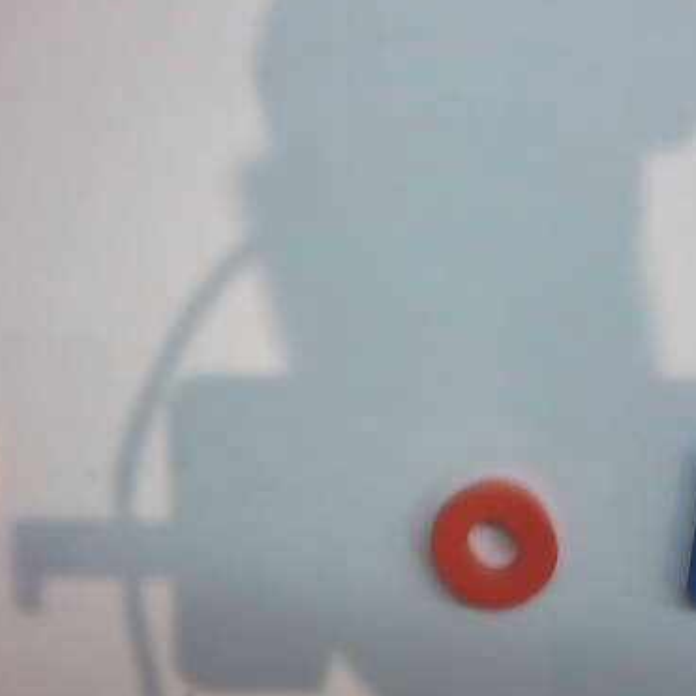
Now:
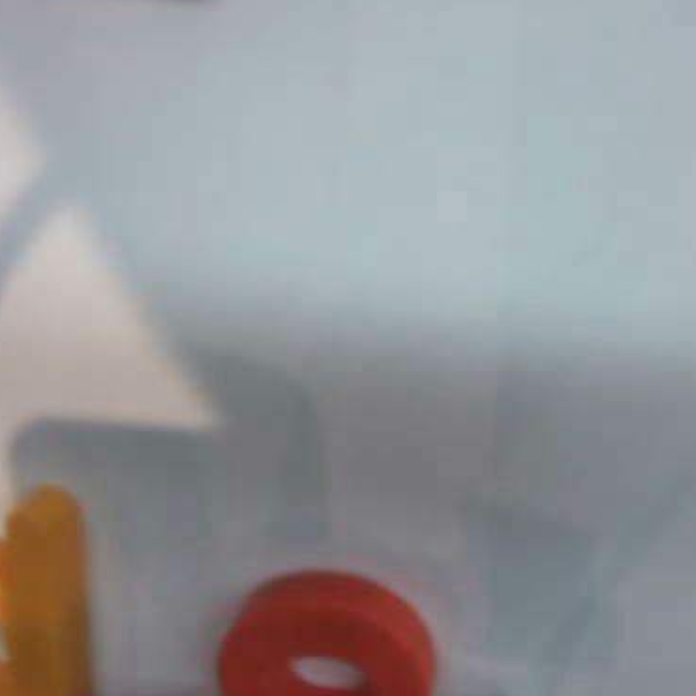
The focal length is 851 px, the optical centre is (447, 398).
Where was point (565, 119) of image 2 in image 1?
[151, 583]
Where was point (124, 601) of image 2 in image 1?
out of view
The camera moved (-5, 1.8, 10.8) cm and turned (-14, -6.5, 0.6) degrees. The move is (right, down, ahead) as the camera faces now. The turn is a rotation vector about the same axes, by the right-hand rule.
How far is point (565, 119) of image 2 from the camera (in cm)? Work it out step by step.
In image 1: (151, 583)
Lens distortion: small
Corrected for the turn = (151, 583) rotated by (14, 6.5, -0.6) degrees = (262, 372)
Disparity in x = 262 - 565 = -303 px
Pixels from centre = 262 - 447 = -185 px
Depth = (focal length * move right - pixels from centre * move ahead) / disparity = (851 * (-5) - (-185) * 10.8) / (-303) = (-4255 - (-1998)) / (-303) = -2257 / (-303) = 7.4 cm
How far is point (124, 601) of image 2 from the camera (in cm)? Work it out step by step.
In image 1: out of view, so can't triangulate
Estimated depth ~ 10.1 cm
